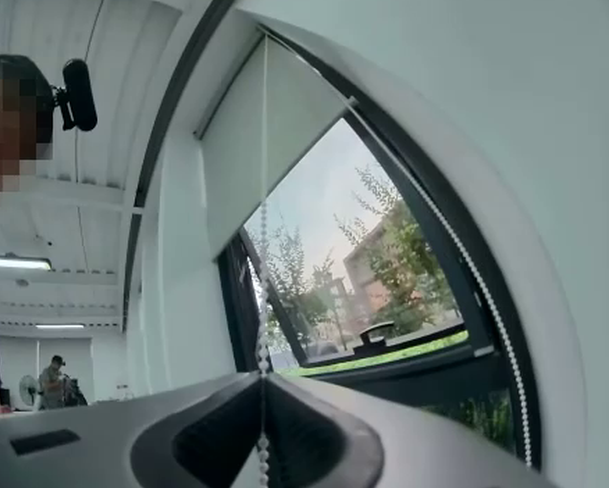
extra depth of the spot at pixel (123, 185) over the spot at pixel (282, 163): 892 millimeters
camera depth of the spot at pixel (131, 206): 1555 millimeters
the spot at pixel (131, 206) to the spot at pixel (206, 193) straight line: 1253 millimeters
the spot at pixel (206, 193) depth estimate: 979 millimeters
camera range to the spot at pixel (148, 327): 1138 millimeters
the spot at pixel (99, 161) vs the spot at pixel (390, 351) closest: The spot at pixel (390, 351)
